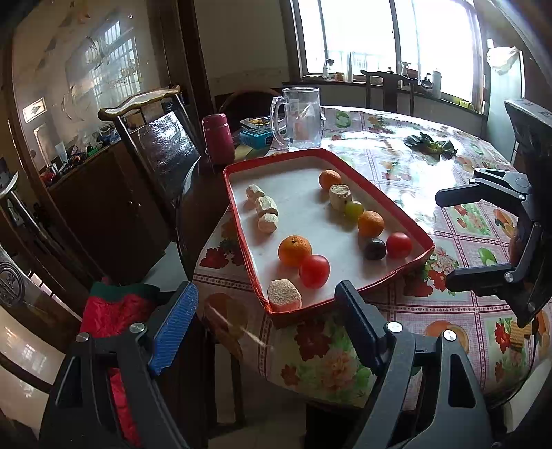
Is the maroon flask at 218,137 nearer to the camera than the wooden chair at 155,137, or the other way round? maroon flask
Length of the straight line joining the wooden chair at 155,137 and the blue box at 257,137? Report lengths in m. 0.363
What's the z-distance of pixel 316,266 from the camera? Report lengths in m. 0.195
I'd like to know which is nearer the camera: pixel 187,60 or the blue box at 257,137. blue box at 257,137
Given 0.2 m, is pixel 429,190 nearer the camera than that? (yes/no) No
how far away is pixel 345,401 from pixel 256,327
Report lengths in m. 0.118
